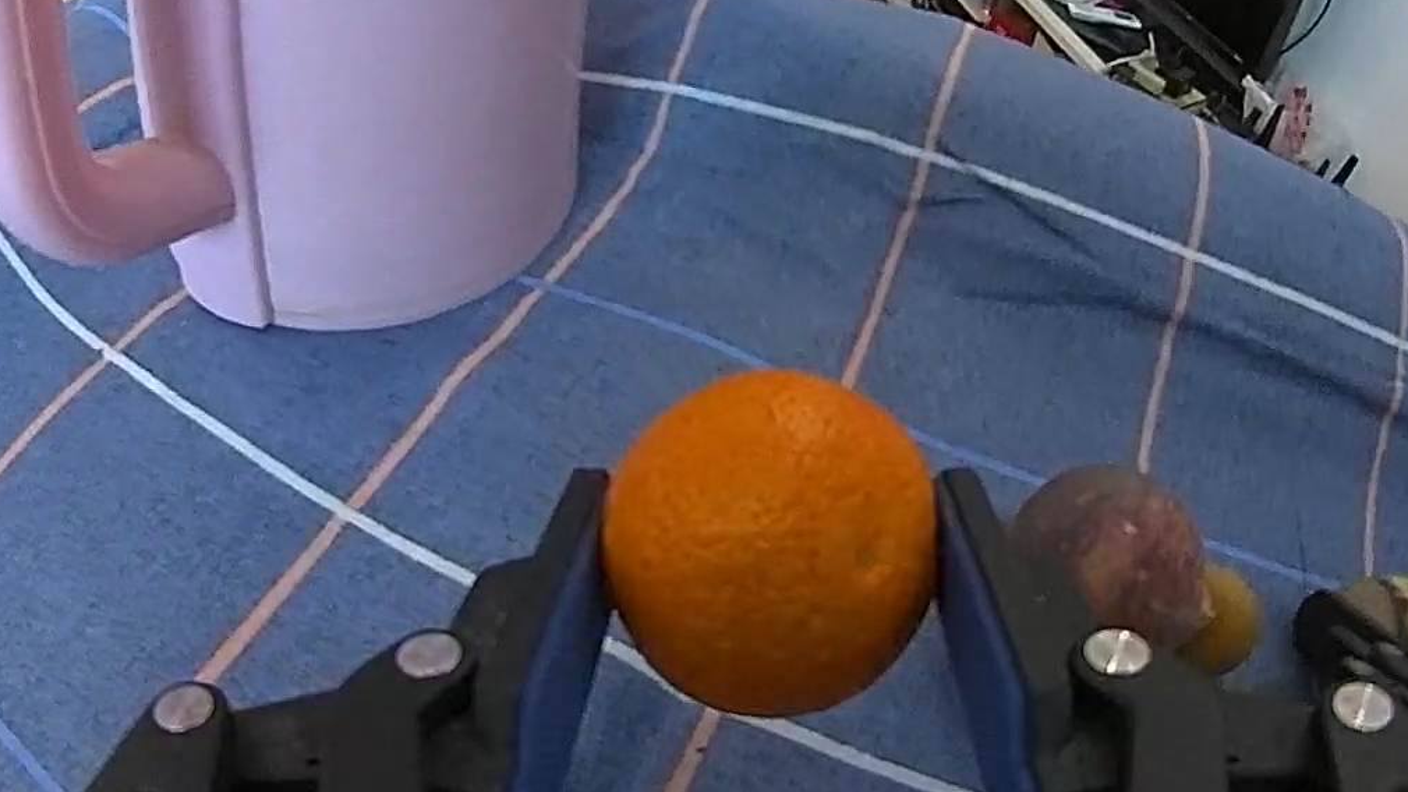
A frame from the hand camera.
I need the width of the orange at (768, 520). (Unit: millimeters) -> approx. 40 millimeters
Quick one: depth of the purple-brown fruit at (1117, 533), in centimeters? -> approx. 15.4 centimeters
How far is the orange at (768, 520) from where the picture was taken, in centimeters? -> approx. 9.3 centimeters
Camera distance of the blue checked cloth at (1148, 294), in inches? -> approx. 9.7 inches
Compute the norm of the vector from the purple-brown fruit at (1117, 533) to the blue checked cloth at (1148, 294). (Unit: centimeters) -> approx. 11.3 centimeters
